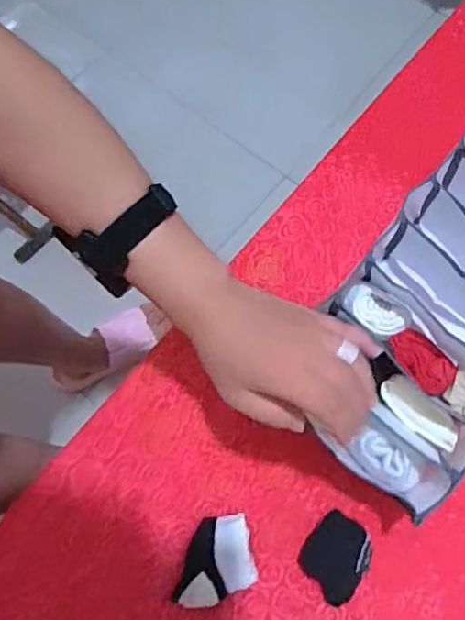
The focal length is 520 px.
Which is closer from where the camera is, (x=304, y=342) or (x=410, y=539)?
(x=304, y=342)

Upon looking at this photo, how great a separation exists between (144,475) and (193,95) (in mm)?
1600

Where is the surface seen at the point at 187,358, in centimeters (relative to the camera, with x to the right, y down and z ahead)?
(-3.7, 4.4, 59.8)

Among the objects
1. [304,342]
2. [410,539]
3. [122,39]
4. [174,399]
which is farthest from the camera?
[122,39]

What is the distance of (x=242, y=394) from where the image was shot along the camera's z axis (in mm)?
373

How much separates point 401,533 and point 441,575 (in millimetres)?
50

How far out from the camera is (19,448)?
84.8 centimetres

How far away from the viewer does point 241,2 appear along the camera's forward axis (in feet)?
5.369

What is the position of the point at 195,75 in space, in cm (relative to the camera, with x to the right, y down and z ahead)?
(-11.1, -85.5, 184.0)

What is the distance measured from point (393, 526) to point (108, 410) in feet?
1.023

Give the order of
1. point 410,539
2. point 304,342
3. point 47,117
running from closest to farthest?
point 47,117
point 304,342
point 410,539

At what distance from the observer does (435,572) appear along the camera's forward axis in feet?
1.667

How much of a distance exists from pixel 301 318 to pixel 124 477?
0.296m

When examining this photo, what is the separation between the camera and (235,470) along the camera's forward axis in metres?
0.568

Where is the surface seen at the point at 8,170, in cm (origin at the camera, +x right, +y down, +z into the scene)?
(-12.9, -9.0, 34.4)

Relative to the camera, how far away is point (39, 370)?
1021mm

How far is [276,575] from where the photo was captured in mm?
537

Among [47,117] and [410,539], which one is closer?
[47,117]

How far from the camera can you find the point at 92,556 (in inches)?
22.80

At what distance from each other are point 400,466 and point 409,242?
0.225 m

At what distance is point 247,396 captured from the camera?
14.71 inches

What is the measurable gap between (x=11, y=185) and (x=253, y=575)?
401mm
